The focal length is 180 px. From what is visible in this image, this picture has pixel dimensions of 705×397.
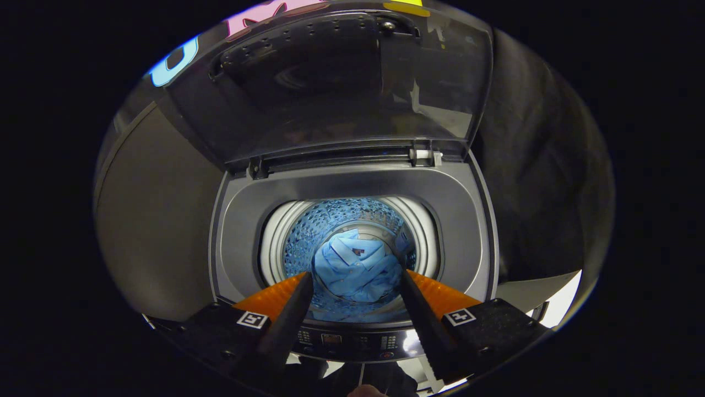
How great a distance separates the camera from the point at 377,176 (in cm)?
19.6

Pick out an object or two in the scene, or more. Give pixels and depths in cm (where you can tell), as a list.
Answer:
- light blue shirt (355, 267)
- top-loading washing machine (352, 184): 21.3 cm
- control panel (357, 342)
- perforated drum (308, 231)

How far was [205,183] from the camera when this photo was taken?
0.719 feet

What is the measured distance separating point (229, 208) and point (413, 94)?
26.4cm

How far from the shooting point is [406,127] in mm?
163

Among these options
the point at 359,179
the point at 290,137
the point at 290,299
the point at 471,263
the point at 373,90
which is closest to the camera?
the point at 290,299

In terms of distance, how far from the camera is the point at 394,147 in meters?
0.186

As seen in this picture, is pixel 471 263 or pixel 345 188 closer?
pixel 471 263

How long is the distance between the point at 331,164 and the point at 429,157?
0.366 feet

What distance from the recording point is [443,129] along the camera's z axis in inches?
6.30

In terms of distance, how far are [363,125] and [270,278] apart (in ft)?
0.852

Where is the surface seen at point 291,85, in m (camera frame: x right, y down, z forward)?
(-0.056, -0.119, 0.114)

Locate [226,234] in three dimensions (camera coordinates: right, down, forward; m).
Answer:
(-0.175, 0.043, 0.195)

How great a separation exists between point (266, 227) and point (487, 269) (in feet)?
0.975

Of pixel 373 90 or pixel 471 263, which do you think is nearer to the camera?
pixel 373 90

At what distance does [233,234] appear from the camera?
205mm

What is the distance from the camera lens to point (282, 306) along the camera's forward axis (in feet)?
0.289

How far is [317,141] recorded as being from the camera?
0.181 m
